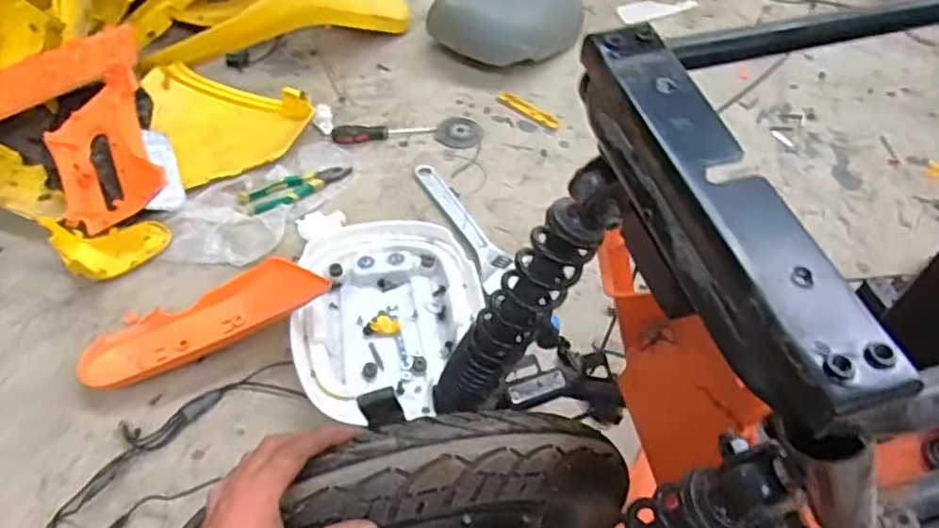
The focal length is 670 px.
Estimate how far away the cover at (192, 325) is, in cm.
95.1
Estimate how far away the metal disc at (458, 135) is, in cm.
132.0
